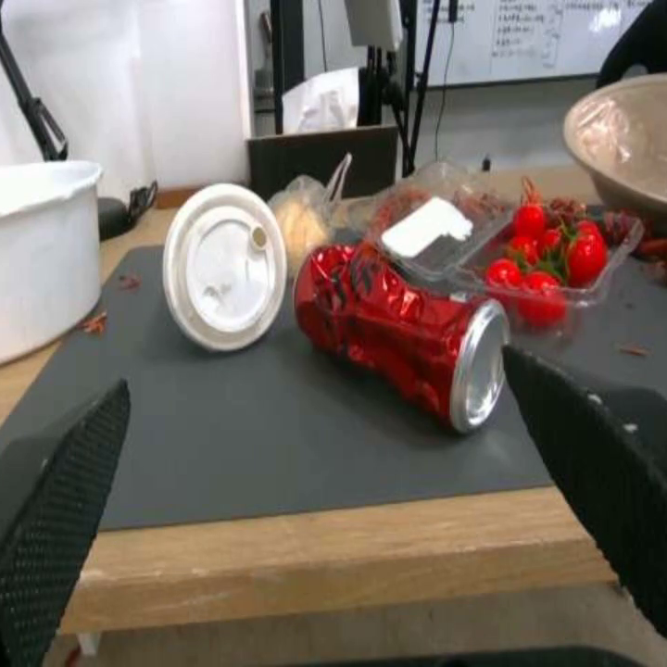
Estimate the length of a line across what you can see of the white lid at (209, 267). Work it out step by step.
Physical span: about 8.7 cm
Edges: (163, 267), (285, 267)
Span in the image = 285 - 163 = 122 px
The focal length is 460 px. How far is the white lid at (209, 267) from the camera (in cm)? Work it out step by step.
Depth = focal length * physical span / span in the image = 460 * 8.7 / 122 = 32.8 cm
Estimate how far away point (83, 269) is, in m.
0.39
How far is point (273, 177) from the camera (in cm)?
67.8
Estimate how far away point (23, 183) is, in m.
0.48
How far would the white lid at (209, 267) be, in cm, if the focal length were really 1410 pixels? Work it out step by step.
Depth = focal length * physical span / span in the image = 1410 * 8.7 / 122 = 100.5 cm
